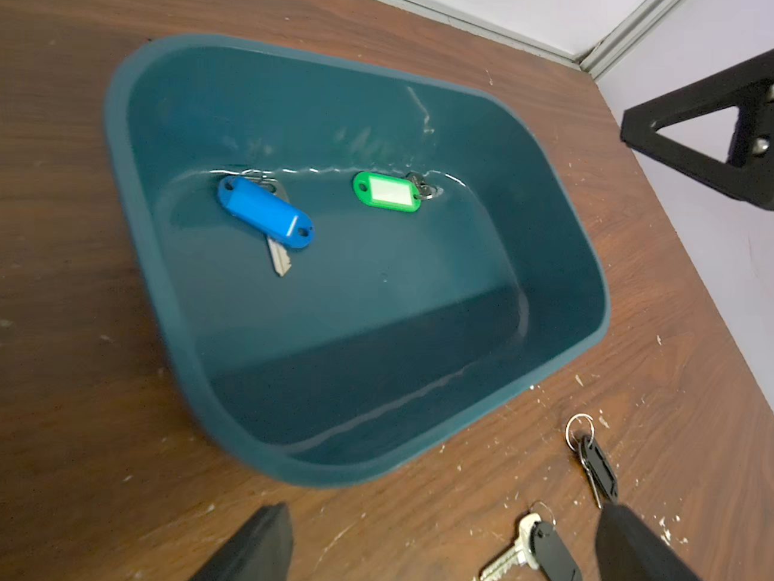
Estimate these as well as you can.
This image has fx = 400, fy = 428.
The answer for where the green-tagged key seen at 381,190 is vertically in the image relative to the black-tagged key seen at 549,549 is up.
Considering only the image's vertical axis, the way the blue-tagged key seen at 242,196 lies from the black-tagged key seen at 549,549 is up.
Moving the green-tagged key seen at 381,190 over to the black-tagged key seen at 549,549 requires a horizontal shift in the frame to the right.
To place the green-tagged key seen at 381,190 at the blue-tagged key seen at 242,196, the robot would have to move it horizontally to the left in the image.
